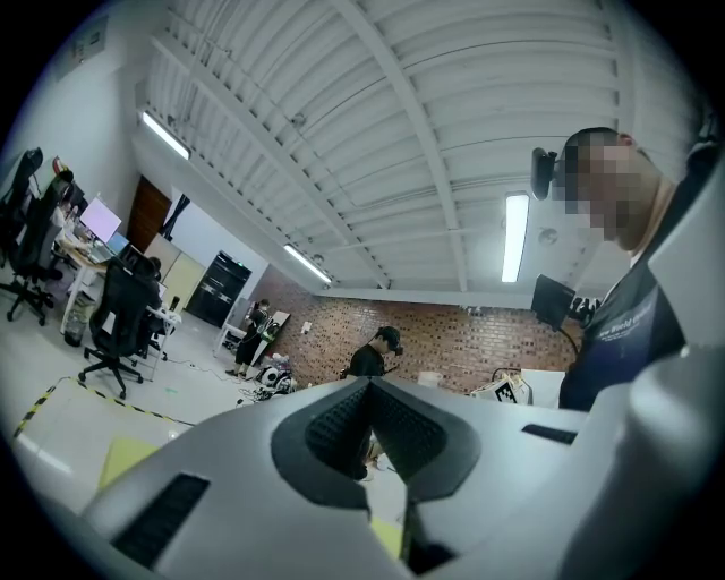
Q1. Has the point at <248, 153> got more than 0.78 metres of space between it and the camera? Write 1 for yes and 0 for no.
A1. 1

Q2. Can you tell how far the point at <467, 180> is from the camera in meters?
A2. 1.36 metres.

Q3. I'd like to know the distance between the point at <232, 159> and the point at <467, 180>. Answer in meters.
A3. 3.18 metres.

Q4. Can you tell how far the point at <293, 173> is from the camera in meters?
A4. 1.74 metres.

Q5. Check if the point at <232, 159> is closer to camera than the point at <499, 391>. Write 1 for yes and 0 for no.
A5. 0

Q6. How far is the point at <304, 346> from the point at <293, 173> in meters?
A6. 3.57 metres.

